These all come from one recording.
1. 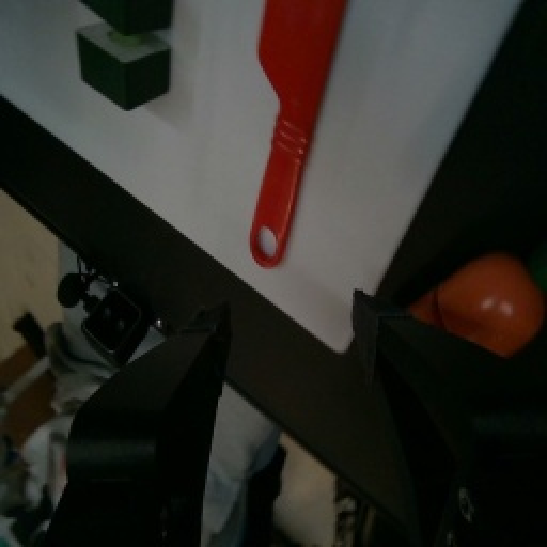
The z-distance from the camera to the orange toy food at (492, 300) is 5.8 inches.
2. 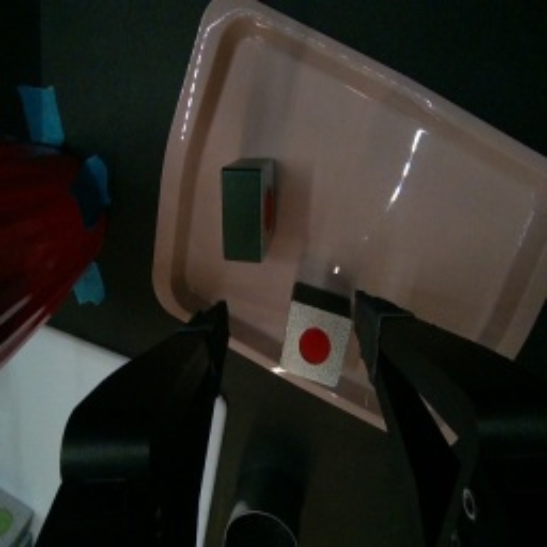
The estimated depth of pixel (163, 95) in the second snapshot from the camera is 8.1 inches.
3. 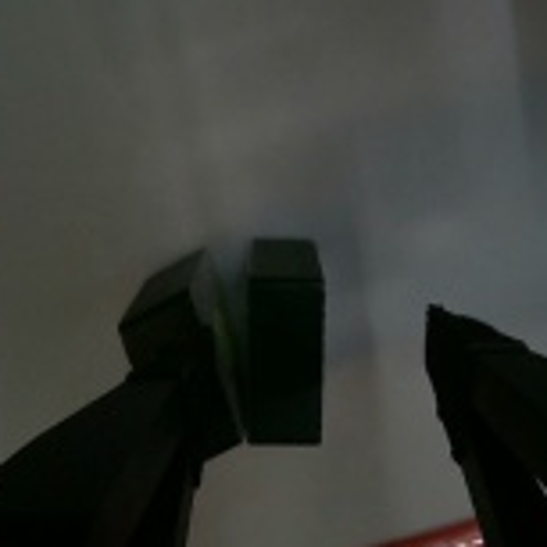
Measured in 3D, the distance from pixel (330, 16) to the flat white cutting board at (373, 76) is 0.7 inches.
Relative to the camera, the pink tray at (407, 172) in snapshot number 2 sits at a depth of 7.7 inches.
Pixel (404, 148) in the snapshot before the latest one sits 7.6 inches from the camera.
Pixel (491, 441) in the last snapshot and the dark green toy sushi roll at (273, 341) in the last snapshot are 2.2 inches apart.
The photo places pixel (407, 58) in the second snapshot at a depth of 7.2 inches.
